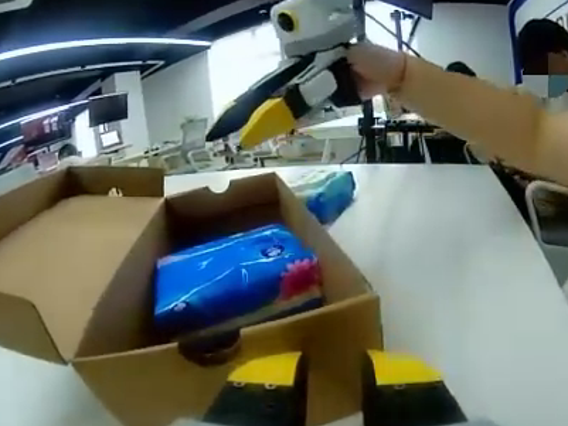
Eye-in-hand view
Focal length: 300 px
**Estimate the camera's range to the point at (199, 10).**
3599mm.

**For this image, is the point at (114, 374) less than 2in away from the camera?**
No.

